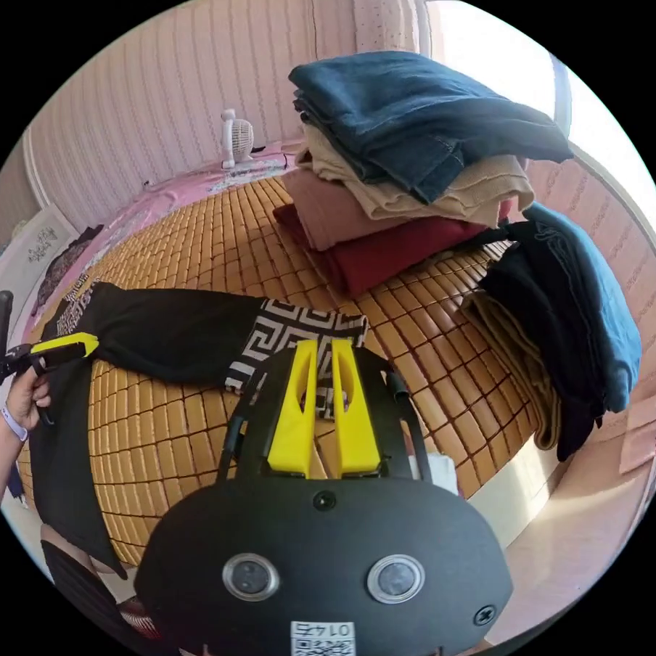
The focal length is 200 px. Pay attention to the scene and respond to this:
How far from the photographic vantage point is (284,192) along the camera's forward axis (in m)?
0.411

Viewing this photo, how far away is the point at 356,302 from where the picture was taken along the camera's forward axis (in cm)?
21.7

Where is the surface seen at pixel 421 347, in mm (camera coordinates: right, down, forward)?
(91, 18, 185)

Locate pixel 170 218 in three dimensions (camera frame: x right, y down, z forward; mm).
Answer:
(-423, -304, 411)

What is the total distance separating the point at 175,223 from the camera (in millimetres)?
383

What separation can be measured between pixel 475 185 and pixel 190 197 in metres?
0.739

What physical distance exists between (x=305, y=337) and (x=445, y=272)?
20.5 cm

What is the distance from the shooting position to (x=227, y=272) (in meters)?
0.254

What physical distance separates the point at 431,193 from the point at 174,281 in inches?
13.39

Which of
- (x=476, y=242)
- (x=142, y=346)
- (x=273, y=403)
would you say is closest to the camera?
(x=273, y=403)

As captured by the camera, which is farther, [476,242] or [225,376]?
[476,242]

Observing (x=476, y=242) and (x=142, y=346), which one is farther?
(x=476, y=242)

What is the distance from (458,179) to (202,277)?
32.0 cm

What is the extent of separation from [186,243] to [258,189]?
242 mm

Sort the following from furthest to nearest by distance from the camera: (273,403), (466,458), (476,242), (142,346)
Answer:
(476,242) > (142,346) > (466,458) > (273,403)

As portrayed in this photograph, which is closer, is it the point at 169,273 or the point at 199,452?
the point at 199,452

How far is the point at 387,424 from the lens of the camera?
67 millimetres

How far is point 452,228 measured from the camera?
0.194 meters

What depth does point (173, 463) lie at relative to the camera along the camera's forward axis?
127 millimetres

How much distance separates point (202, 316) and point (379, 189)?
221mm

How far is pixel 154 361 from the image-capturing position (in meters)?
0.178

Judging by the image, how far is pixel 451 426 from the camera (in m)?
0.144

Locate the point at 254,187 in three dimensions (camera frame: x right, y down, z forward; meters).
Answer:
(-0.192, -0.374, 0.451)
